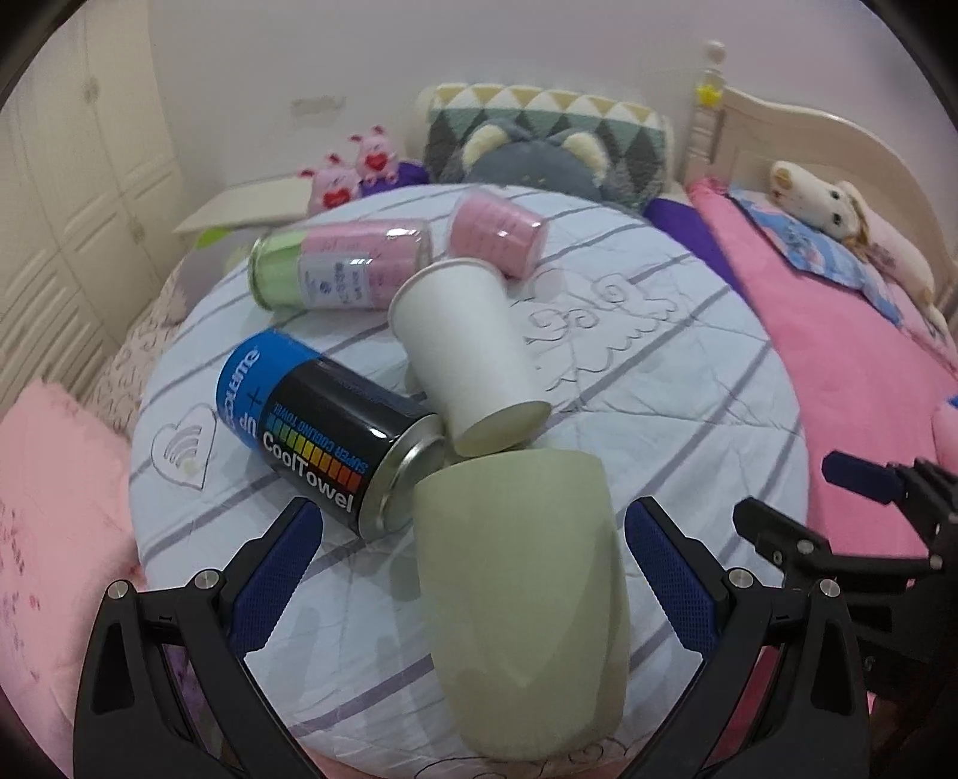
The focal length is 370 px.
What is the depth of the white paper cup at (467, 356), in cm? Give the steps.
True span ≈ 5.5 cm
Edges: (418, 378), (519, 334)
Span in the image = √((519 - 418)² + (378 - 334)²) = 110 px
Depth = focal length × true span / span in the image = 370 × 5.5 / 110 = 18.5 cm
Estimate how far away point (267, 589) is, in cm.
7.1
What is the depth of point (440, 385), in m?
0.175
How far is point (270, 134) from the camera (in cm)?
107.0
